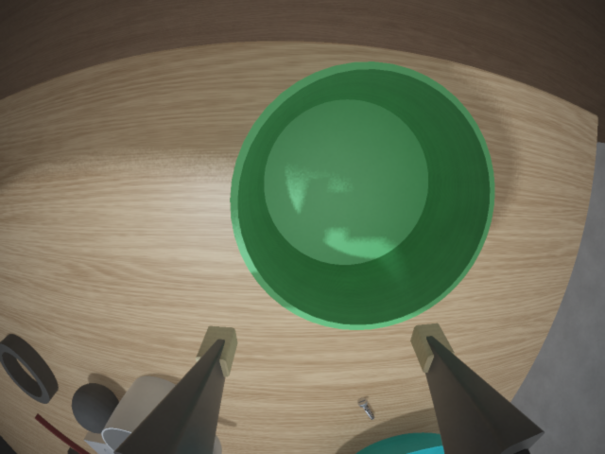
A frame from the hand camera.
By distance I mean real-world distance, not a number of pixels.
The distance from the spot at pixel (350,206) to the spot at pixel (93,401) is 298 millimeters.
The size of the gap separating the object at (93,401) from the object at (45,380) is 65 millimeters.
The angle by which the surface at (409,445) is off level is 59 deg.
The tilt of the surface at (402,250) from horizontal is 80 deg.
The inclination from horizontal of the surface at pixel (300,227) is 0 deg.
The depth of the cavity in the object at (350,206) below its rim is 61 millimeters.
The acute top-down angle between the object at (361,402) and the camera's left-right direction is 64 deg.
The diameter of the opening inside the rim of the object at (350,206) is 114 millimeters.
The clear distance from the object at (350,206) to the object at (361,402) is 139 millimeters.
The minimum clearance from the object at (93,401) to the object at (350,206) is 242 millimeters.
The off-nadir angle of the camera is 17 deg.
